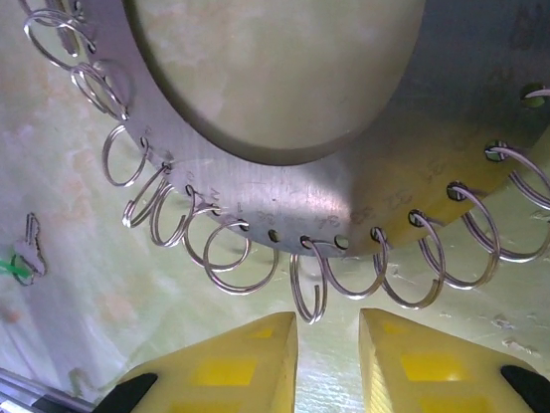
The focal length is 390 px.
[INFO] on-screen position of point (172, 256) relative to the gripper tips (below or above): Above
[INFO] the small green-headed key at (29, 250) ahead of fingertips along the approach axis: 12.5 centimetres
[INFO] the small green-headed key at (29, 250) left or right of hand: Left
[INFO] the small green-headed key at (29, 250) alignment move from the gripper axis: Left 18.0 centimetres, down 6.6 centimetres
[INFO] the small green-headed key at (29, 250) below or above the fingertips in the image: Above
